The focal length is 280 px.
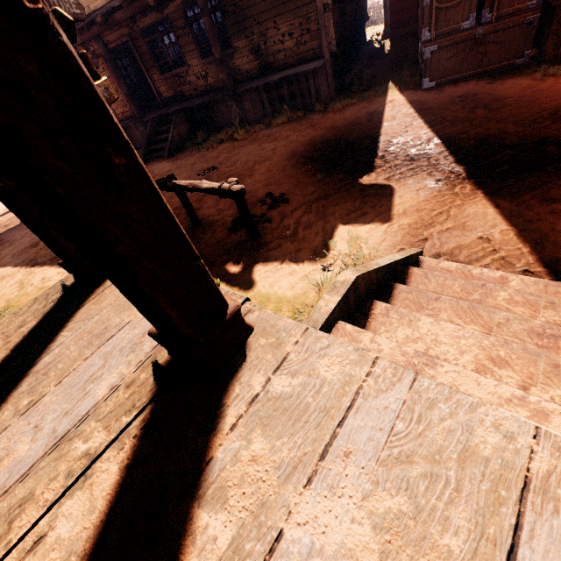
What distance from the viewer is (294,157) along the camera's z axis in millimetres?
6035

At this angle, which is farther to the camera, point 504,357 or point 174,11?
point 174,11

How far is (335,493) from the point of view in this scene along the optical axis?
90 cm

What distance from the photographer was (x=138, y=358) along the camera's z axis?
159cm

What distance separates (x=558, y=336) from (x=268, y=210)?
12.4 ft

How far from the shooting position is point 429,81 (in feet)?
21.6

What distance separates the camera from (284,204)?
4586 millimetres

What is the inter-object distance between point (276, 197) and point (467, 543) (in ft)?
14.8

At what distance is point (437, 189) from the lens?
369 centimetres

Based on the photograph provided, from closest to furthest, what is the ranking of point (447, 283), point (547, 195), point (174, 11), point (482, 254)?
point (447, 283), point (482, 254), point (547, 195), point (174, 11)

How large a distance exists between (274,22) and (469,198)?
30.1 feet

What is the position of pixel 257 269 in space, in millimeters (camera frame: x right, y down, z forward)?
(-292, -138, 3525)

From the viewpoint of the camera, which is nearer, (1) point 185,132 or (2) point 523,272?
(2) point 523,272

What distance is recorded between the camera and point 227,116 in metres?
9.32

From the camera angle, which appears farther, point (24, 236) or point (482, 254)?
point (24, 236)

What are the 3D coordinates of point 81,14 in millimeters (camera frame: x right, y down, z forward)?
(-2540, -3388, 3572)

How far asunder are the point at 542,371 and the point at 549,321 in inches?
28.4

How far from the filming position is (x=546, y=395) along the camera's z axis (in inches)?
47.9

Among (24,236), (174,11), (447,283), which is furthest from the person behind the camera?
(174,11)

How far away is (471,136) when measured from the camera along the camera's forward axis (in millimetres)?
4461

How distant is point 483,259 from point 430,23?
6428mm

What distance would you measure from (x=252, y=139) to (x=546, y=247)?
287 inches

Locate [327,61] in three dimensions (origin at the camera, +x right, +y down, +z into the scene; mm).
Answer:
(1259, -5872, 7531)
